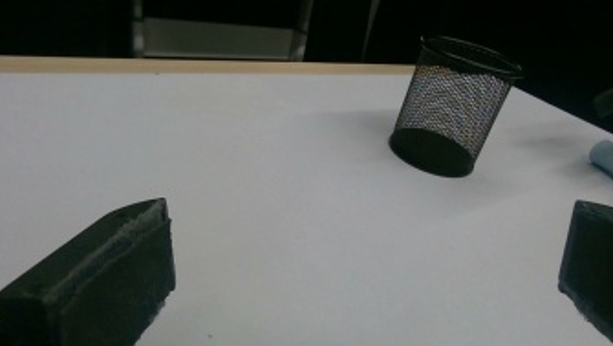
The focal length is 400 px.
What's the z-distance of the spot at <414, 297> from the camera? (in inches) Approx. 8.5 in.
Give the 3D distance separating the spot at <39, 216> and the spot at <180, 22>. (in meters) Approx. 1.600 m.
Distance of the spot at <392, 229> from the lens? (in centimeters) Approx. 26.6 cm.
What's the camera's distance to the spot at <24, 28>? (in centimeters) Approx. 121.4 cm.
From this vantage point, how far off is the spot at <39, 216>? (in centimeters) Approx. 21.5 cm.
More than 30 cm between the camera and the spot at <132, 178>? No.
